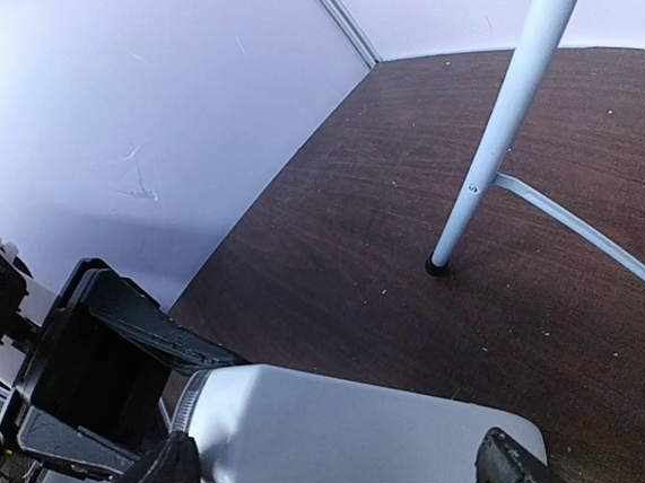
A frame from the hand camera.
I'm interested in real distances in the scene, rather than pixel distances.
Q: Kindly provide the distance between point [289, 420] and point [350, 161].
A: Close to 477 millimeters.
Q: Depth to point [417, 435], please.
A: 110 millimeters or so.
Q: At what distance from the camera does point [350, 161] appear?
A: Roughly 544 millimeters.
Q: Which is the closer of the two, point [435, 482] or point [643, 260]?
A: The nearer one is point [435, 482].
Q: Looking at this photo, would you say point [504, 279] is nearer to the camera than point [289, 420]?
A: no
